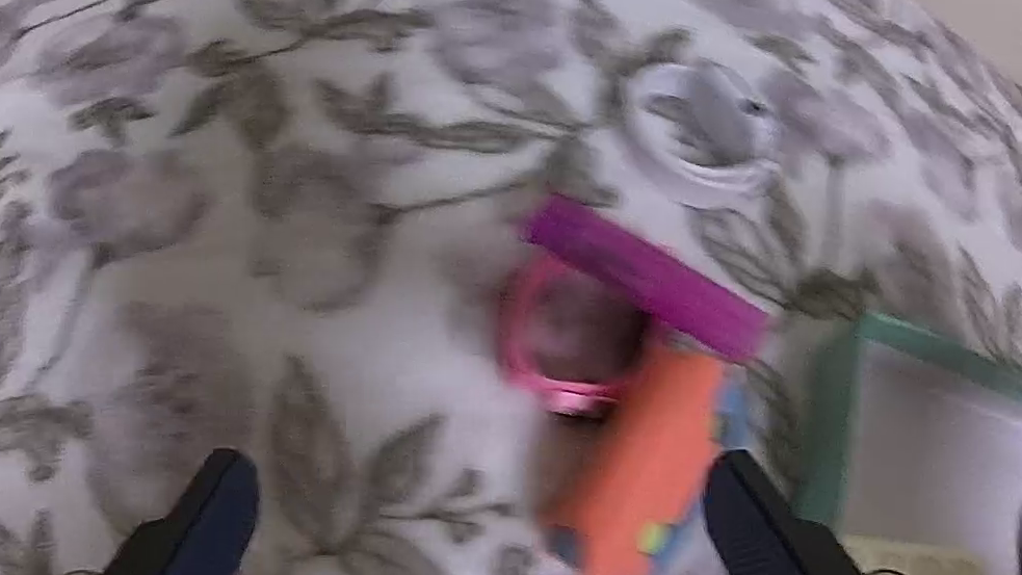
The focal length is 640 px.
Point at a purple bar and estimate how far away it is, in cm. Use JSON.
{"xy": [626, 263], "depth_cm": 18.5}
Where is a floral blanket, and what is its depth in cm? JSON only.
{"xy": [141, 127], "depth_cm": 21.3}
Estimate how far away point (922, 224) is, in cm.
23.8
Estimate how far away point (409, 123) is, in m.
0.225
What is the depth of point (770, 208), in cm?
22.9
